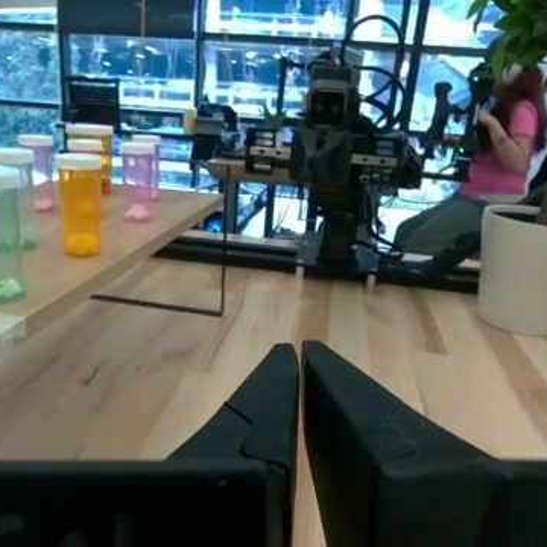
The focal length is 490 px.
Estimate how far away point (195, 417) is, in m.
0.40
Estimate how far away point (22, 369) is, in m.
0.45
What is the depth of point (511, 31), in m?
0.53
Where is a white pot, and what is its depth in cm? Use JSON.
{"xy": [538, 257], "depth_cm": 57.1}
